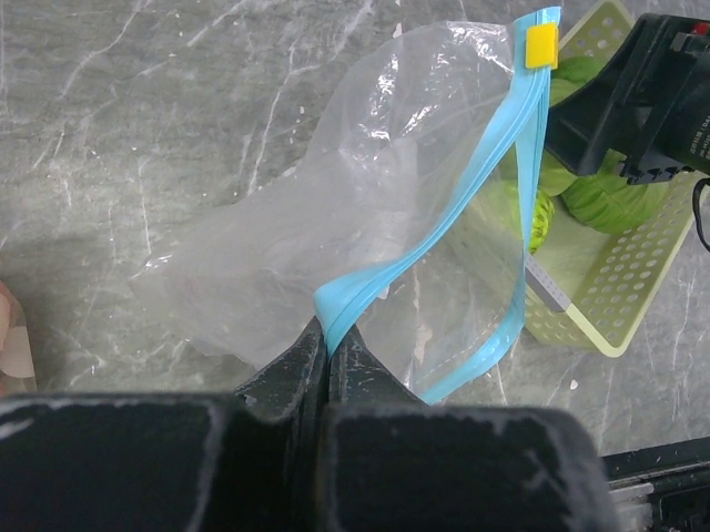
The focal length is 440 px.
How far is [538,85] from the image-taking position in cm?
16.1

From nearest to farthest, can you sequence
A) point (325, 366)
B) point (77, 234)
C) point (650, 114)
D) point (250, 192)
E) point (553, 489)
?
point (553, 489)
point (325, 366)
point (650, 114)
point (77, 234)
point (250, 192)

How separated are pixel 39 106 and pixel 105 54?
0.062 m

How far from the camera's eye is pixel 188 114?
1.100 ft

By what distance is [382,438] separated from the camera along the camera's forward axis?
33 millimetres

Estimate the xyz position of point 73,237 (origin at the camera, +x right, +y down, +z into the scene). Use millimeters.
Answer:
(-192, -21, 295)

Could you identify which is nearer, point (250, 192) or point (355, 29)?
point (250, 192)

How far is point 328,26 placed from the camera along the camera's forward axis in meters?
0.393

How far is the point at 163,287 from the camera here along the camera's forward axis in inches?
12.13

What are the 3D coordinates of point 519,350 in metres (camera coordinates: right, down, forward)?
(0.158, 0.078, 0.413)

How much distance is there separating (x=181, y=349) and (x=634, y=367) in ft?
1.494

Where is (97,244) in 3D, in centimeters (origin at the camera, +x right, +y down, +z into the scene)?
(-17.9, -1.7, 30.0)

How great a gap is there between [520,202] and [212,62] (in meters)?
0.280

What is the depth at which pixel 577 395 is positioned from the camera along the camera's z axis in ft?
1.411

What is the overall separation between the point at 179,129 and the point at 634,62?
1.019 ft

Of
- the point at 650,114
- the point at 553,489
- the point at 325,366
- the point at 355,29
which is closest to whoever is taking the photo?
the point at 553,489

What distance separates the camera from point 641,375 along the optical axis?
466 millimetres

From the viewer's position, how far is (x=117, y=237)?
0.305 m

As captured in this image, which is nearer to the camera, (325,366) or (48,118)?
(325,366)

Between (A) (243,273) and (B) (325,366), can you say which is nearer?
(B) (325,366)

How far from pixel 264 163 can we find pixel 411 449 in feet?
1.122

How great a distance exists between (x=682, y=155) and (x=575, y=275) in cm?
19.7

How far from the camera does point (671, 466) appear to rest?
1.549 ft
